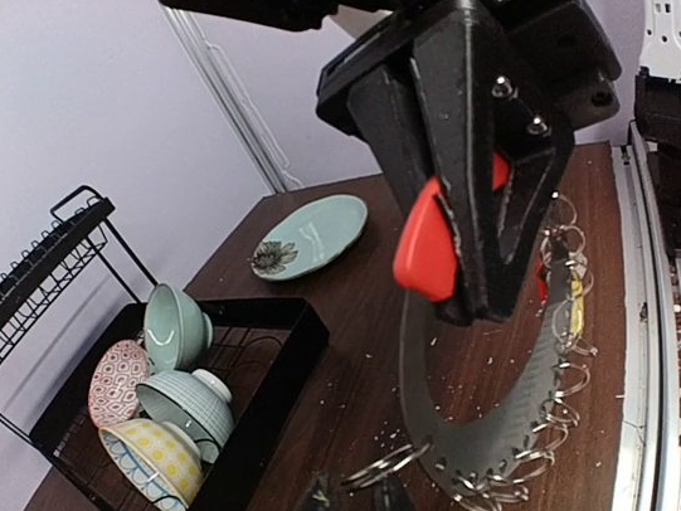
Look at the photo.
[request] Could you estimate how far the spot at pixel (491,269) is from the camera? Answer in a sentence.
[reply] The camera's distance to the spot at pixel (491,269) comes out to 9.9 centimetres.
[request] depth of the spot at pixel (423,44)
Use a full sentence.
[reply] The image puts the spot at pixel (423,44) at a depth of 10.5 centimetres.
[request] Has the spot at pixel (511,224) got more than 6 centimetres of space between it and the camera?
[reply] Yes
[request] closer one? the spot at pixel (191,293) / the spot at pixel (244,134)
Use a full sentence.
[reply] Of the spot at pixel (191,293) and the spot at pixel (244,134), nearest the camera position is the spot at pixel (191,293).
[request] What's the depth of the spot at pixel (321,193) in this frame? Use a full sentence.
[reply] The distance between the lens and the spot at pixel (321,193) is 79.8 centimetres.
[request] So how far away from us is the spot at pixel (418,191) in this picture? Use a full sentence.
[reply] The depth at the spot at pixel (418,191) is 10.9 centimetres.
